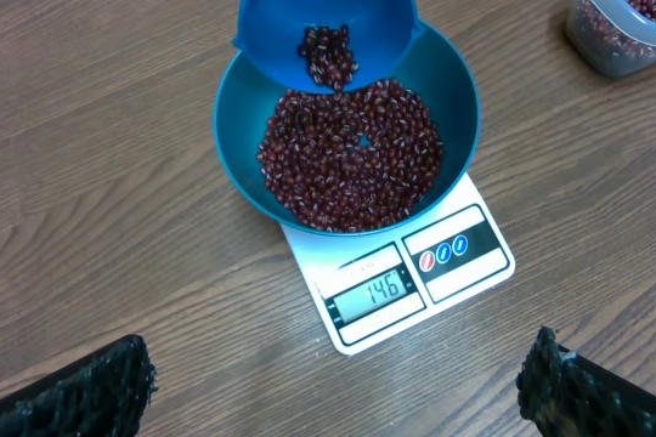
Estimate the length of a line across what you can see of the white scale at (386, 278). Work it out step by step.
True size ~ 15.2 cm
Edge pixels: (311, 293), (490, 213)
Apparent size = sqrt((490 - 311)**2 + (293 - 213)**2) = 196 px
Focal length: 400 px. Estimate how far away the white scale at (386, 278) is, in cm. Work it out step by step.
Distance from the camera = focal length * true size / apparent size = 400 * 15.2 / 196 = 31.0 cm
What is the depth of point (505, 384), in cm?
29.1
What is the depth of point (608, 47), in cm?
32.5
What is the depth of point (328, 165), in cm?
29.0
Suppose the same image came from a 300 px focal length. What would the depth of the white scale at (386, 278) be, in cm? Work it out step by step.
Distance from the camera = focal length * true size / apparent size = 300 * 15.2 / 196 = 23.3 cm
